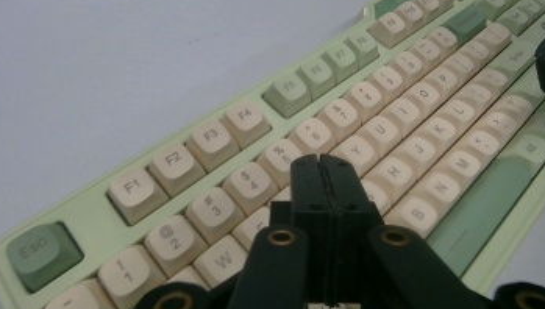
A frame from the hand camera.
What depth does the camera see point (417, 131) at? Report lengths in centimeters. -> Depth: 16.8 cm.
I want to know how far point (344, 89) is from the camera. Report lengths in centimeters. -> It's about 18.0 cm away.
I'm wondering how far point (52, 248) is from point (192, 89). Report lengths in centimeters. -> About 12.8 cm apart.
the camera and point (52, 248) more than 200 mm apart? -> no
